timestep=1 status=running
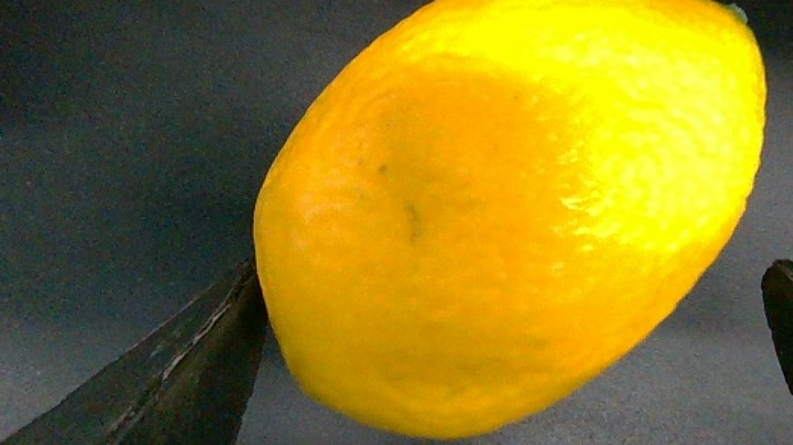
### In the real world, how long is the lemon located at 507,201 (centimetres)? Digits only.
8.2

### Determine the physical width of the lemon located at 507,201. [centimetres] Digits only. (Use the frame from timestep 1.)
5.5

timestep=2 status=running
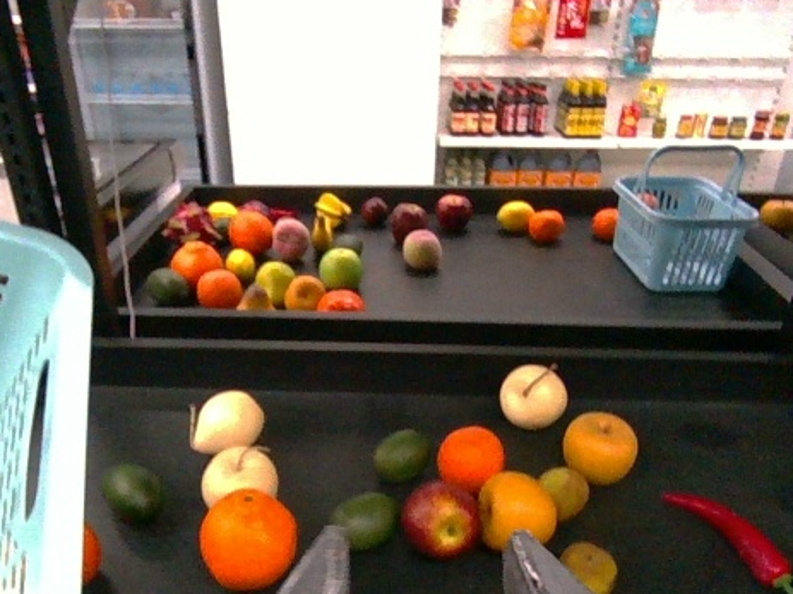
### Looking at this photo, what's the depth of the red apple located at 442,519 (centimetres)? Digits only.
69.8

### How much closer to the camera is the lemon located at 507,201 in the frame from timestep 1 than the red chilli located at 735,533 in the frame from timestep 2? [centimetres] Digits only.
65.6

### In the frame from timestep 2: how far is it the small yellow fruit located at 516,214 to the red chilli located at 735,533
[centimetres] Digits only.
103.9

